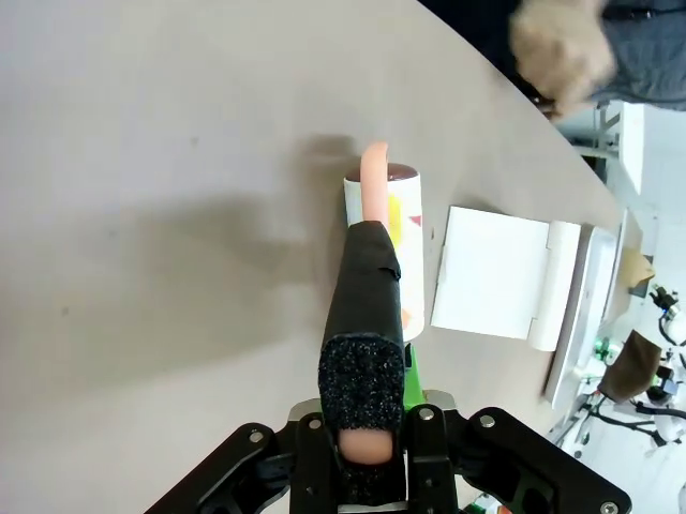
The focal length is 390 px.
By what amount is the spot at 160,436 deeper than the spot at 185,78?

30 millimetres

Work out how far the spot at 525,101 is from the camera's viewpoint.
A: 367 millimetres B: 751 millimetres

A: 367 millimetres

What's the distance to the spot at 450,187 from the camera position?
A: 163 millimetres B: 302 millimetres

B: 302 millimetres

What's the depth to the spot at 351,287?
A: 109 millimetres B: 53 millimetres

A: 109 millimetres

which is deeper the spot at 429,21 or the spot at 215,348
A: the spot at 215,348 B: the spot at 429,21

B: the spot at 429,21

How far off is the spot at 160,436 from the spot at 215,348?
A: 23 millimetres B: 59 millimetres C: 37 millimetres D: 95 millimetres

B: 59 millimetres

